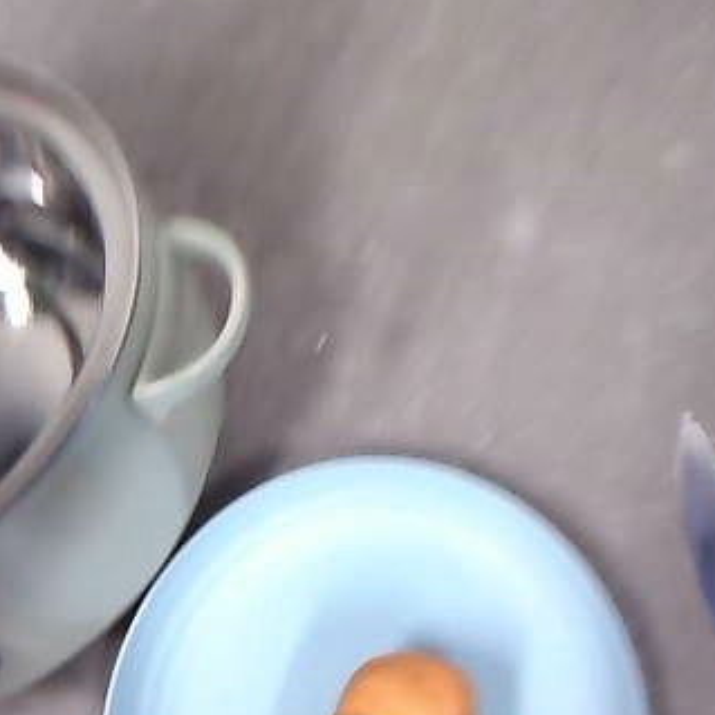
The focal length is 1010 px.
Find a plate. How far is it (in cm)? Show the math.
Pixel: (359, 556)
Endpoints: (128, 634), (626, 634)
Size in pixels = 626 − 128 = 498 px
True size ≈ 19.1 cm
Distance from the camera = focal length × true size / size in pixels = 1010 × 19.1 / 498 = 38.7 cm
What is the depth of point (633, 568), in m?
0.410
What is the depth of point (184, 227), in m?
0.380
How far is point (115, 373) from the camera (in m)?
0.336
